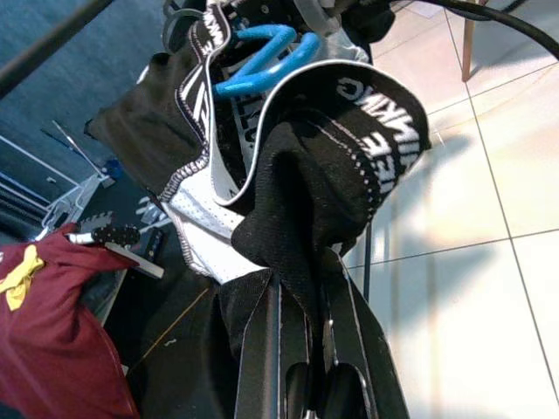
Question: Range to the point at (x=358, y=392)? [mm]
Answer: 64 mm

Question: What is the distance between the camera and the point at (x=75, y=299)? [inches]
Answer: 48.4 in

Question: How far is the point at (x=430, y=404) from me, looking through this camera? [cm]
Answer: 76.4 cm

